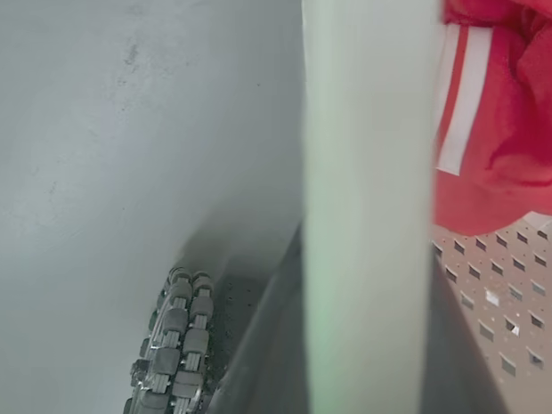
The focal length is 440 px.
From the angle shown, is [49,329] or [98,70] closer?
[98,70]

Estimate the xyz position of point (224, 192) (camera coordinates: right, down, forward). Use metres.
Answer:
(-0.057, -0.017, 0.523)

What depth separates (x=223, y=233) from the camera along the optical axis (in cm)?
54.8

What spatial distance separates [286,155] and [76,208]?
9.00 inches

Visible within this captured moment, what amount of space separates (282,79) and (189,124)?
4.31 inches

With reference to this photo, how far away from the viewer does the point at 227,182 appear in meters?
0.517

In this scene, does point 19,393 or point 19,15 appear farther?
point 19,393

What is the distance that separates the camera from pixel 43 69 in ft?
1.483

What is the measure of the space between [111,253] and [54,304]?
0.294 ft

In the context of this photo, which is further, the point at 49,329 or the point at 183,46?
the point at 49,329

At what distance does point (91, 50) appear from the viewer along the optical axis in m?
0.447

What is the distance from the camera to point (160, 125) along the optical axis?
485 mm

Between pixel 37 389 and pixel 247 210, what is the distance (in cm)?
33.9

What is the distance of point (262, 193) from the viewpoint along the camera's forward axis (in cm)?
52.6

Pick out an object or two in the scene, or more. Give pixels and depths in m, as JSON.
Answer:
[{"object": "floor", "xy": [17, 77], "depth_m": 0.454}]

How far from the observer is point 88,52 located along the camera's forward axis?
448 millimetres

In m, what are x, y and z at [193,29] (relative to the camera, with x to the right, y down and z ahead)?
(-0.082, -0.176, 0.443)

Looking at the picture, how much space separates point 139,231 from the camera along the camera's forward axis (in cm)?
53.9
